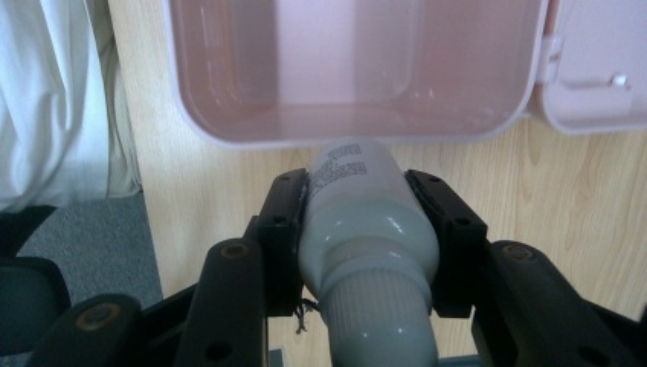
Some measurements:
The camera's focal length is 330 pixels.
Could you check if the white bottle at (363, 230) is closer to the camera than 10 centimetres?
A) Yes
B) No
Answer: A
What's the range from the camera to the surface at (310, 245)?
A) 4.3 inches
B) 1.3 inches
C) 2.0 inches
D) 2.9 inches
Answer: D
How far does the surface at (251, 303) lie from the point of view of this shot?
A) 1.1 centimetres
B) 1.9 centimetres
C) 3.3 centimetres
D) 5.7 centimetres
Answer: D
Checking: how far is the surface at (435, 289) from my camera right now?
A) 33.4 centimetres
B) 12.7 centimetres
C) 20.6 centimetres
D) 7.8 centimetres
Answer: D
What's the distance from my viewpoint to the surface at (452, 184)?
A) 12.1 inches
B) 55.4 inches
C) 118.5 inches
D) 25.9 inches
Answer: A
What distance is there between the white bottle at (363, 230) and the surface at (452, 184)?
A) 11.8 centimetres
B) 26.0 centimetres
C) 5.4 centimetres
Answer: B
